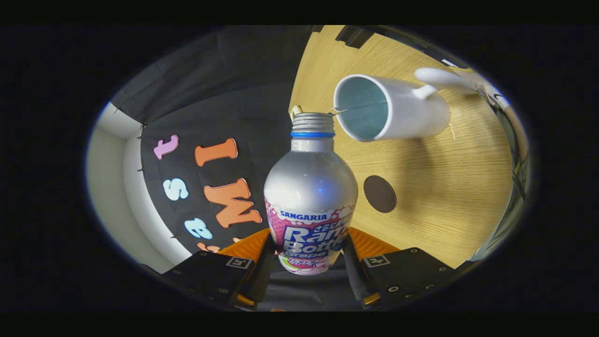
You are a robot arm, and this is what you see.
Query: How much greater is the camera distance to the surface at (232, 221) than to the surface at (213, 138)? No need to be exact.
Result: 0.10 m.
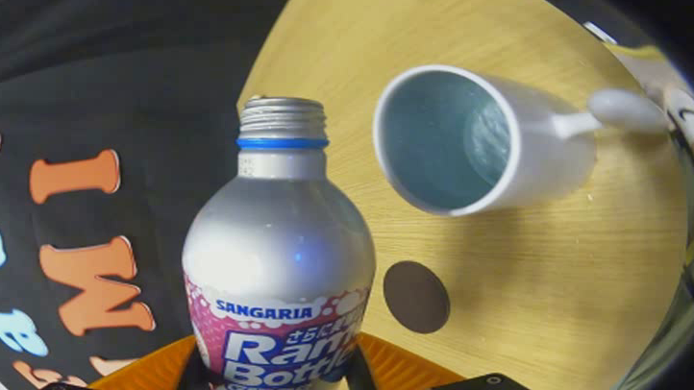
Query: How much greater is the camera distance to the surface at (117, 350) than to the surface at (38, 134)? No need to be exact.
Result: 0.09 m.
